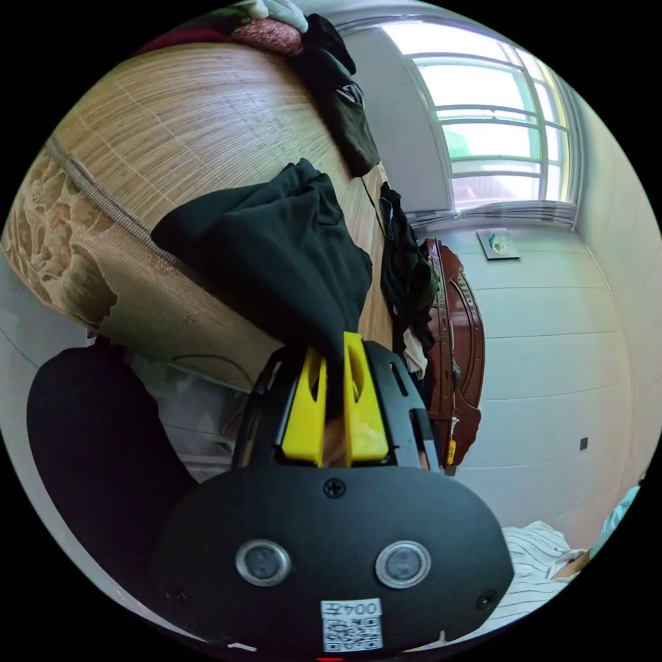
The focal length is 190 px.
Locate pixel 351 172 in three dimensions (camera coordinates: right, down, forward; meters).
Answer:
(0.054, -0.518, 0.480)

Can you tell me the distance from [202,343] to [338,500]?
20.1cm

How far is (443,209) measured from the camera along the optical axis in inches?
71.68

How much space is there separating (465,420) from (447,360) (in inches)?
18.38

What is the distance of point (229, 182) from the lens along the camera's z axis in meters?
0.151

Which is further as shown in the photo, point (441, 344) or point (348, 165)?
point (441, 344)

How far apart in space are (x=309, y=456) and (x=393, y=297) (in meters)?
0.738

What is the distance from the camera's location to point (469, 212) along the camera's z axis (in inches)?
66.88

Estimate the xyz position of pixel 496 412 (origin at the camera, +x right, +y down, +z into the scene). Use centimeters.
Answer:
(126.0, 57.3, 112.2)

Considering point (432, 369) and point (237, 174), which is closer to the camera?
point (237, 174)

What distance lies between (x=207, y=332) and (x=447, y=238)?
2.676 metres

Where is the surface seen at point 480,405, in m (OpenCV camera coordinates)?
(1.143, 0.524, 1.211)

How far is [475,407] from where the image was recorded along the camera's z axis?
116.5 centimetres

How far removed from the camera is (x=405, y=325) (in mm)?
805

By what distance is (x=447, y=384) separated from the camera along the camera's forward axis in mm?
1215

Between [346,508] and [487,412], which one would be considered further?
[487,412]

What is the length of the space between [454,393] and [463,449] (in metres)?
0.422

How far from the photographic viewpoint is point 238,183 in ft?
0.529

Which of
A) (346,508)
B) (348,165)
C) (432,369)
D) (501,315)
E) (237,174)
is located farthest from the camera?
(501,315)

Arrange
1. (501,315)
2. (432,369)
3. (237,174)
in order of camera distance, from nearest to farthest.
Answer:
(237,174) < (432,369) < (501,315)

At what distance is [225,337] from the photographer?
0.189m

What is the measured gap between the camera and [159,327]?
0.468 ft

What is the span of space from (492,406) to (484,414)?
9.2 cm
